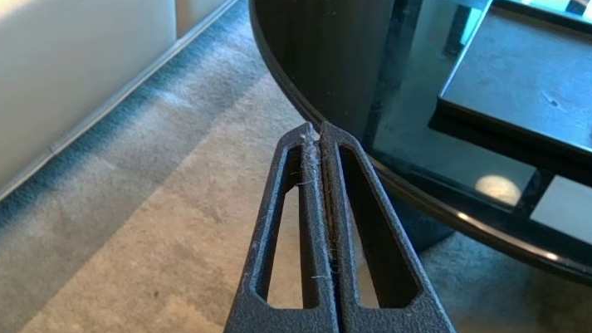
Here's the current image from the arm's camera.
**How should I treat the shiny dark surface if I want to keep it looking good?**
Avoid dragging anything hard or rough across it, since a glossy finish can show scratches.

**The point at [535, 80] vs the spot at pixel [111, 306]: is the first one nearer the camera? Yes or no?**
Yes

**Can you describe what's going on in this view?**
A pair of black gripper fingers, closed together, points out over a carpeted floor. To the right is a glossy black piece of furniture with a curved edge and a dark rectangular object on it, and a pale upright surface runs along the left. Nothing is being held by the gripper.

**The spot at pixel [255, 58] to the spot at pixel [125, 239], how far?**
I get 0.599m.

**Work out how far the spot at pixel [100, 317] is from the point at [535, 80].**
It's about 0.717m.

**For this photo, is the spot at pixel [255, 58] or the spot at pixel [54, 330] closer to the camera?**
The spot at pixel [54, 330] sits closer.

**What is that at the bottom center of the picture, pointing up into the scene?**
Black gripper fingers

